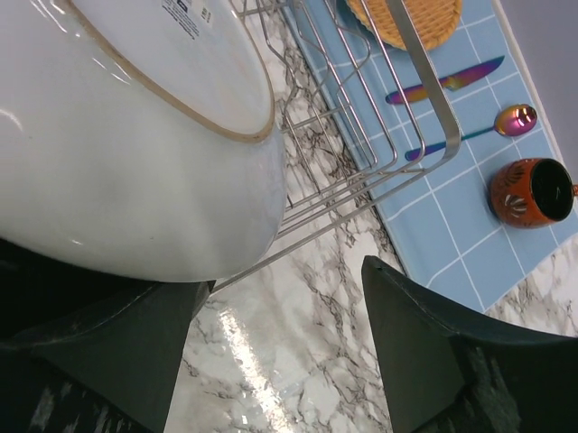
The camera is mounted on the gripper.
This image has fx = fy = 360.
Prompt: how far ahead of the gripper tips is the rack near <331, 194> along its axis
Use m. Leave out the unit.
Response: 0.140

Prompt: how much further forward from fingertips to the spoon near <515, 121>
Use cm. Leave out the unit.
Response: 29.4

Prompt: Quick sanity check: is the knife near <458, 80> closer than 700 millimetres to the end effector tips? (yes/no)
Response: yes

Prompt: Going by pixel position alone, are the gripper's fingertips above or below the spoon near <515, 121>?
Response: below

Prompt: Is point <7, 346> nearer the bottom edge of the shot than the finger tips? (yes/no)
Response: yes

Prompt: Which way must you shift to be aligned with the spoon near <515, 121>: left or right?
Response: right

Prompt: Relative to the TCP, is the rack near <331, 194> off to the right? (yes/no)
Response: yes

